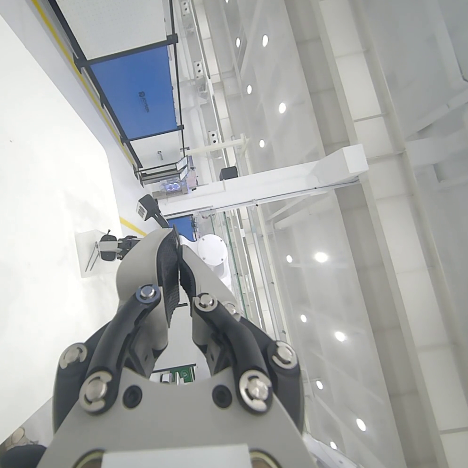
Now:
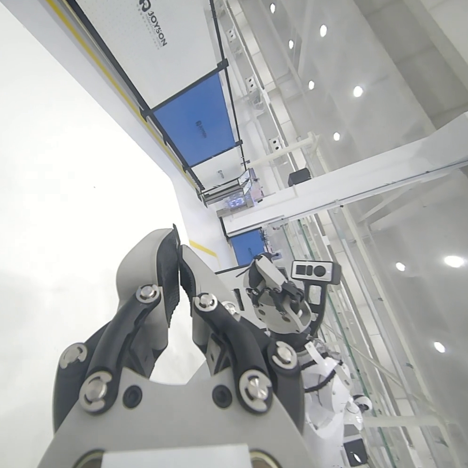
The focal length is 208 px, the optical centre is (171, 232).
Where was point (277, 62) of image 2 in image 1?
[225, 58]
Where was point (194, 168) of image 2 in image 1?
[133, 143]
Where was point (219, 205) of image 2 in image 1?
[155, 187]
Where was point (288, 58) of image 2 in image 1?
[234, 56]
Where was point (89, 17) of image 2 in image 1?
out of view
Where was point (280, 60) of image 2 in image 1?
[227, 55]
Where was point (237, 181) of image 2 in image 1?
[175, 166]
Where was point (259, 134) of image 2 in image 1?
[201, 123]
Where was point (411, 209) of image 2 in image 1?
[299, 212]
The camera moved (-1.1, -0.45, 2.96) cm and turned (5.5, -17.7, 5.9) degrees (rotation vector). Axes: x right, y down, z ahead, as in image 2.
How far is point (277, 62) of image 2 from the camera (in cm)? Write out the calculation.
In image 1: (225, 58)
Lens distortion: small
With the camera's turn undone = (225, 58) rotated by (-5.5, 17.7, -5.9) degrees = (275, 63)
Disparity in x = 275 − 277 = -2 px, too small to triangulate
Estimated depth ≈ 403.0 cm
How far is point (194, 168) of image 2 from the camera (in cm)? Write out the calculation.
In image 1: (133, 143)
Lens distortion: small
With the camera's turn undone = (133, 143) rotated by (-5.5, 17.7, -5.9) degrees = (190, 168)
Disparity in x = 190 − 194 = -4 px, too small to triangulate
Estimated depth ≈ 298.8 cm
